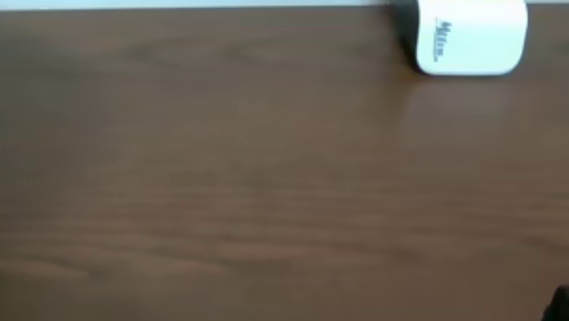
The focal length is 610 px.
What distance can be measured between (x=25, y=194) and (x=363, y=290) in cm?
20.6

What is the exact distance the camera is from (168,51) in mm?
522

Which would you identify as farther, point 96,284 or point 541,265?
point 541,265

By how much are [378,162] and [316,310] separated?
132 millimetres

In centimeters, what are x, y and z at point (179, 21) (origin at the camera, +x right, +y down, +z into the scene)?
(-10.2, -13.4, 57.4)

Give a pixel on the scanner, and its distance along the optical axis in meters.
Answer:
(462, 2), 0.485 meters

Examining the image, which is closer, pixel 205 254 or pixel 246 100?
pixel 205 254

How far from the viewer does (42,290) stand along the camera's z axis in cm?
30.7

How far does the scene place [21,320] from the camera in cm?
29.2

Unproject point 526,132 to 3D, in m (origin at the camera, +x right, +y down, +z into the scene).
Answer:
(0.173, -0.021, 0.451)

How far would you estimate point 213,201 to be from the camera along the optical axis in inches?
14.52

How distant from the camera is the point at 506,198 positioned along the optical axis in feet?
1.279

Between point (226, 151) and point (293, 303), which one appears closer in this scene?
point (293, 303)

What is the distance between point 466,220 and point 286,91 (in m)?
0.176

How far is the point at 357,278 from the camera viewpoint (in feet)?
1.079

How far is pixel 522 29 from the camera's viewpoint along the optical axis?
493 millimetres

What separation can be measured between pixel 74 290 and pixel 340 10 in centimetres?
40.9

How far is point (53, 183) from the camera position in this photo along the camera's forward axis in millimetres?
374
